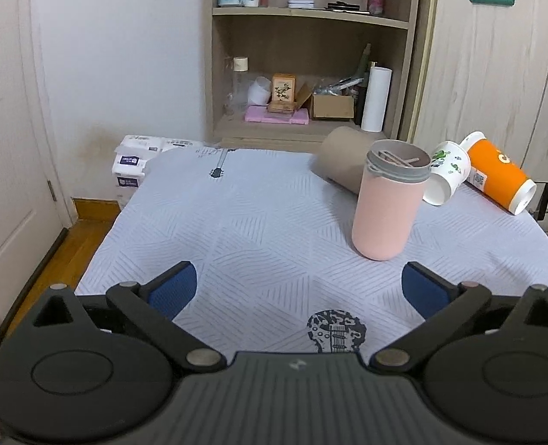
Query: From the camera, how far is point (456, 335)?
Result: 6.8 centimeters
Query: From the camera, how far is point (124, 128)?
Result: 115.6 centimeters
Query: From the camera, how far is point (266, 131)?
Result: 80.2 centimeters
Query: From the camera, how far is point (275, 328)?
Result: 25.3 centimeters
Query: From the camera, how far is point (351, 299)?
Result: 28.0 centimeters
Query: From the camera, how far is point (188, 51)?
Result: 97.0 centimeters
